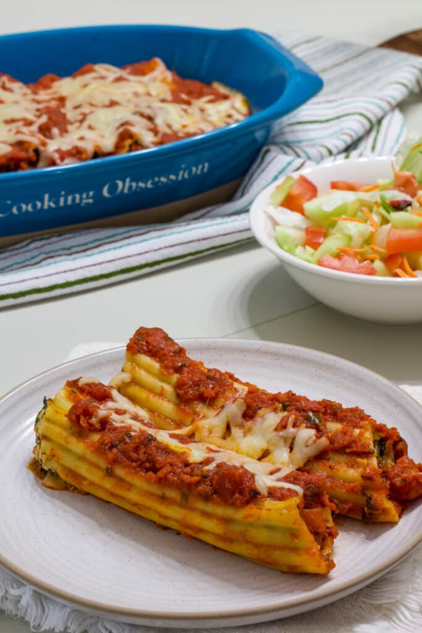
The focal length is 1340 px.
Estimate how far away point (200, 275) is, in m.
0.652
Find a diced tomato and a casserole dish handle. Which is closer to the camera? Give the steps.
Diced tomato: at (347, 264), depth ≈ 56.2 cm
Casserole dish handle: at (294, 76), depth ≈ 75.9 cm
Compare the depths: 56.2 < 75.9
Closer: diced tomato
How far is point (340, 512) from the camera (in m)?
0.419
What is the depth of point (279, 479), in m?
0.410
